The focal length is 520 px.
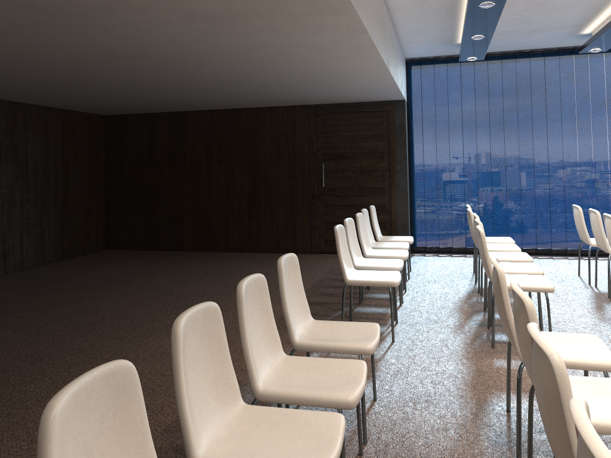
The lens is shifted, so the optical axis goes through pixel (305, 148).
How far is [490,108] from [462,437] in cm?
621

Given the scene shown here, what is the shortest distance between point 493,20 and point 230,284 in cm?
428

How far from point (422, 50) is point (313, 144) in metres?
2.27

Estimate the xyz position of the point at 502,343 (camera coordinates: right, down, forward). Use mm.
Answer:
(1539, 1527, 4081)

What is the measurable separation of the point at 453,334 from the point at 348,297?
1496 mm

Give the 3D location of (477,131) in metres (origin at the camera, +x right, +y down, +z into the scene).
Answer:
(2.69, -0.26, 8.17)

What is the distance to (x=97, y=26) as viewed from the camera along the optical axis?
380 centimetres

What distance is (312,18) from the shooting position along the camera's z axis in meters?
3.70

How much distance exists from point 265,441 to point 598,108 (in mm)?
7629

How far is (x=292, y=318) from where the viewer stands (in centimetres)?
297

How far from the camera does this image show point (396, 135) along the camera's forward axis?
829cm

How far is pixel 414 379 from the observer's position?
343 centimetres

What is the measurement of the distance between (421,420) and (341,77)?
4026mm

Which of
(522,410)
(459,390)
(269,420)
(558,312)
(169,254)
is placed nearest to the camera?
(269,420)

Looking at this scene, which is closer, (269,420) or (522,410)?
(269,420)

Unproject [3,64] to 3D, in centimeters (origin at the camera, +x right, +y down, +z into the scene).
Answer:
(-291, -81, 504)

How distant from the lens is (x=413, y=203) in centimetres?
840

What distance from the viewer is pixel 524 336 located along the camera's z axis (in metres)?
2.04

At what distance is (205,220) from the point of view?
9048 mm

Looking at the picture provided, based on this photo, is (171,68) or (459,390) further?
(171,68)

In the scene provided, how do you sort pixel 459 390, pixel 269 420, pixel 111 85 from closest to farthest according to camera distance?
pixel 269 420
pixel 459 390
pixel 111 85

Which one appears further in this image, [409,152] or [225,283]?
[409,152]

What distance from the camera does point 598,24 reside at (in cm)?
665
